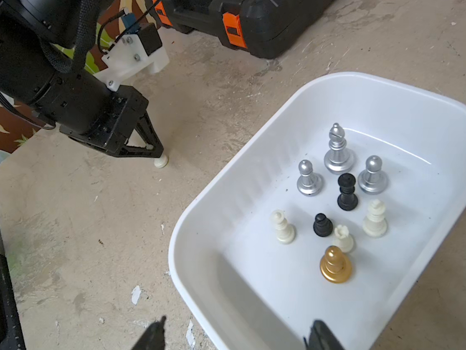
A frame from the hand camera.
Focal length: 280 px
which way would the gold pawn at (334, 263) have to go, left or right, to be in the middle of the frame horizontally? left
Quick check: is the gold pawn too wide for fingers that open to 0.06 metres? No.
